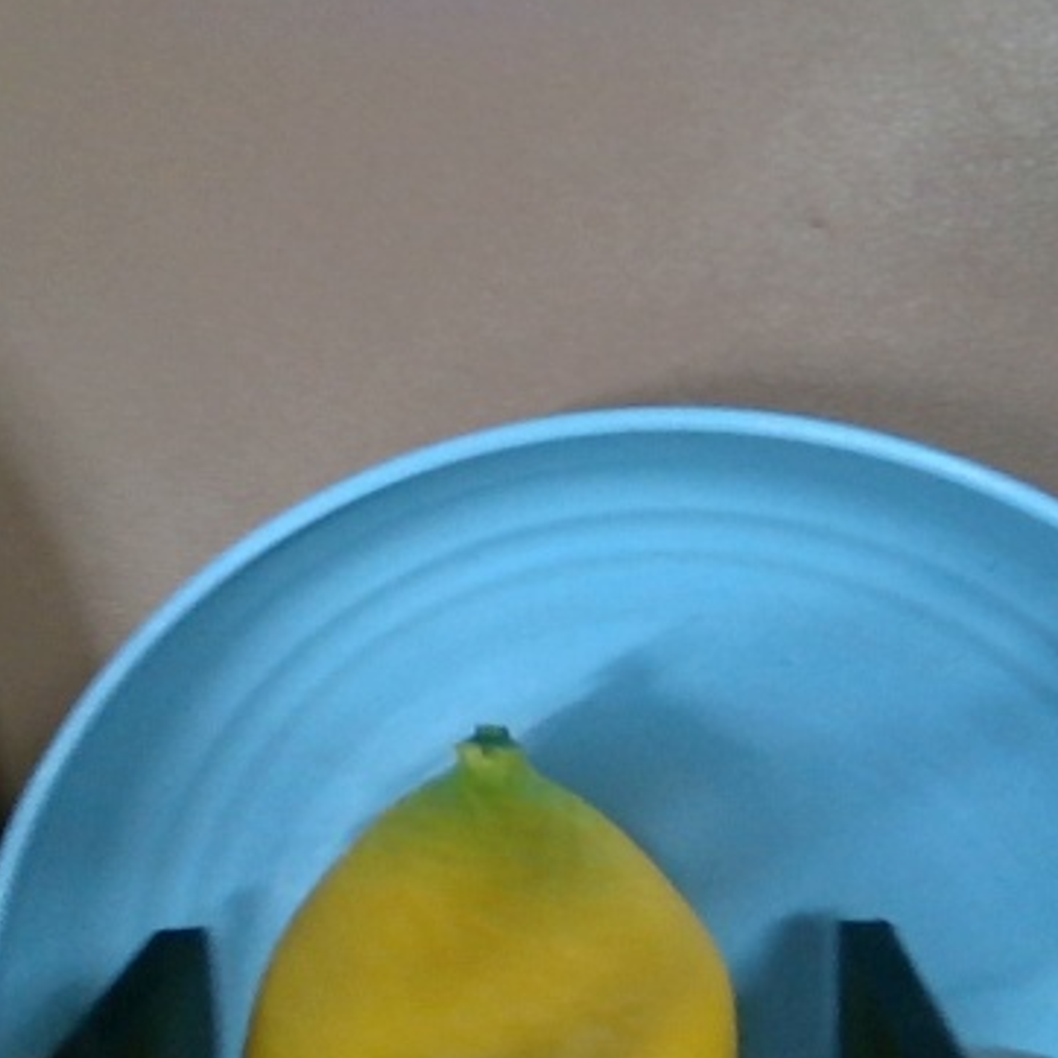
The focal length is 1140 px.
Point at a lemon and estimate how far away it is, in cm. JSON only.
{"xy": [495, 1047], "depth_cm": 11.7}
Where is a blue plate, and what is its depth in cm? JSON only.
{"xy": [860, 676], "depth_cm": 14.5}
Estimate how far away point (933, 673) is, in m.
0.14
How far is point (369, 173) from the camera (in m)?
0.16
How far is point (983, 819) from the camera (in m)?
0.14
